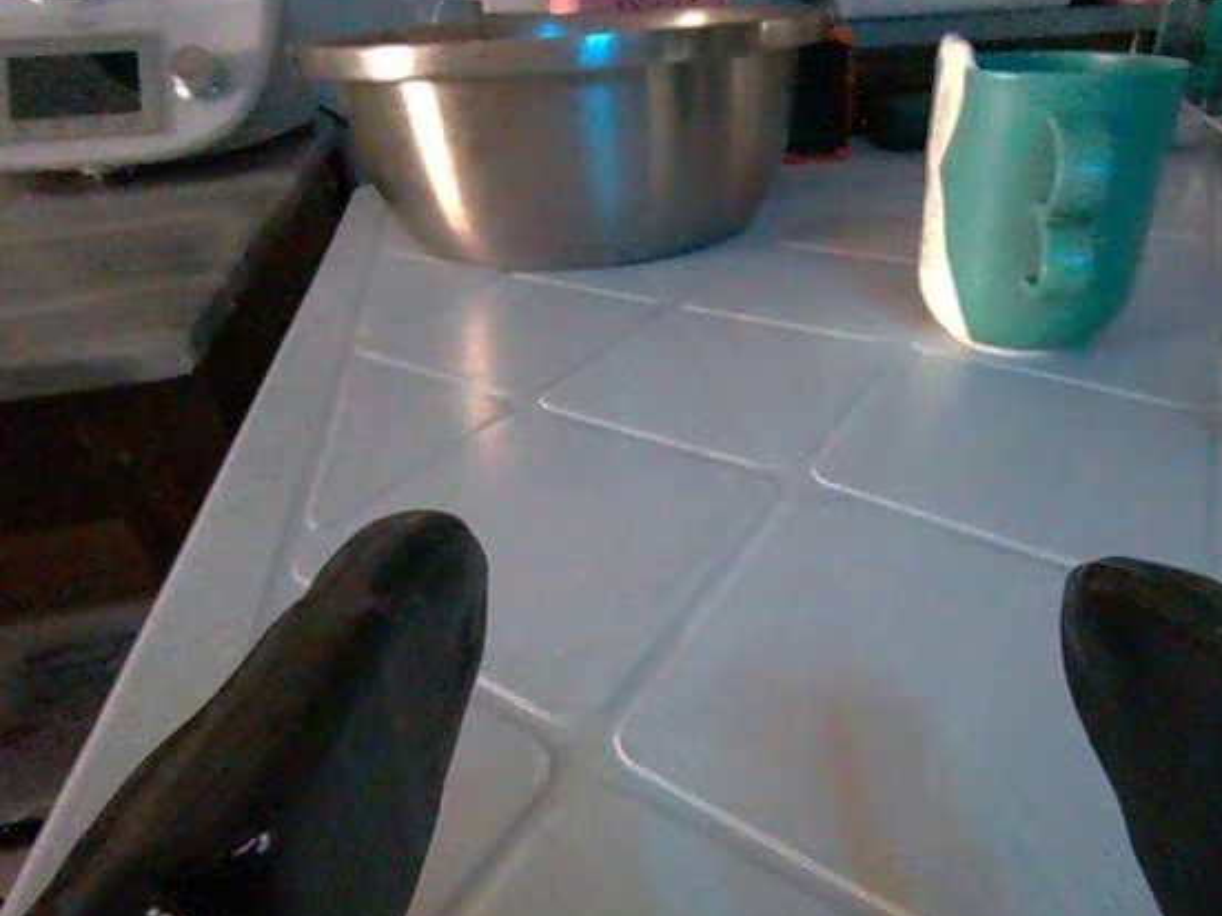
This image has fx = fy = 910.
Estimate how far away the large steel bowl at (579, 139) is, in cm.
42.6
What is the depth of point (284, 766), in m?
0.06
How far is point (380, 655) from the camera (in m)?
0.07
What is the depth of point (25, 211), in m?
0.62
